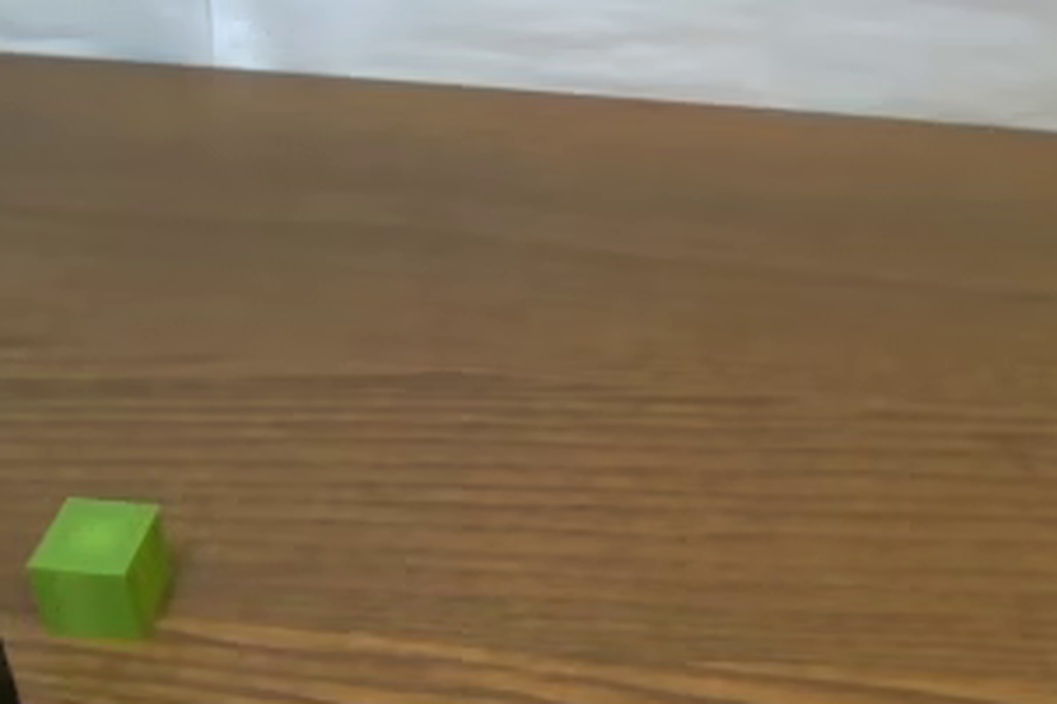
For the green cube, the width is 3.5 cm.
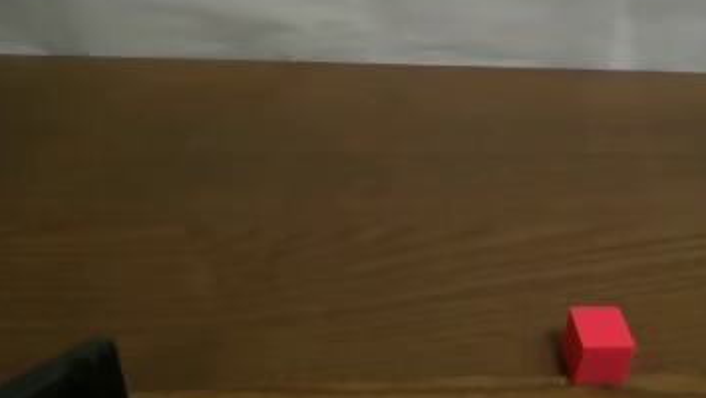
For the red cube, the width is 3.5 cm.
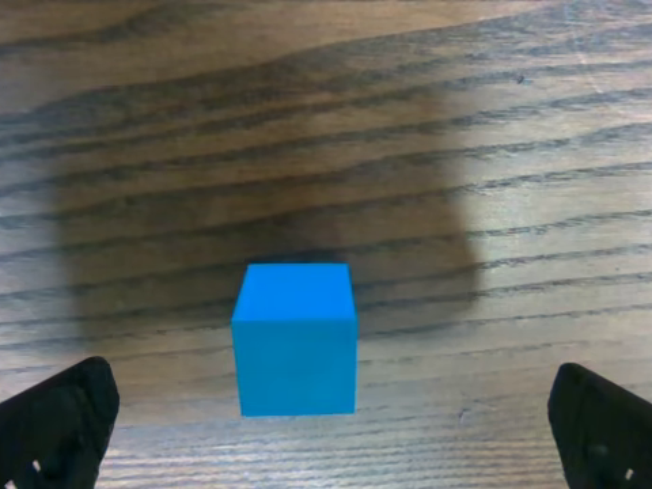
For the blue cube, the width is 2.5 cm.
